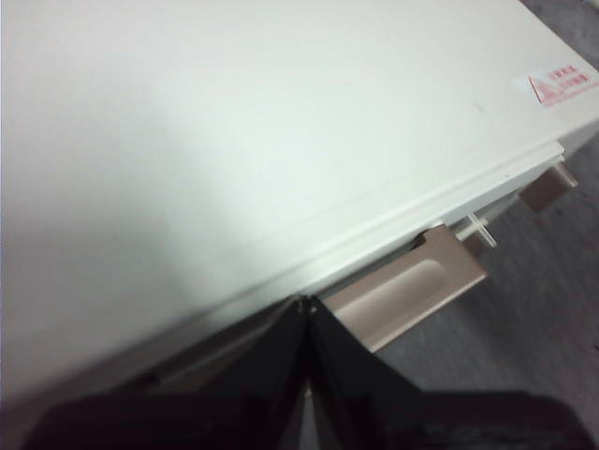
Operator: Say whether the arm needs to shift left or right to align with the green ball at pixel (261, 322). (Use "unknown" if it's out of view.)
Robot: unknown
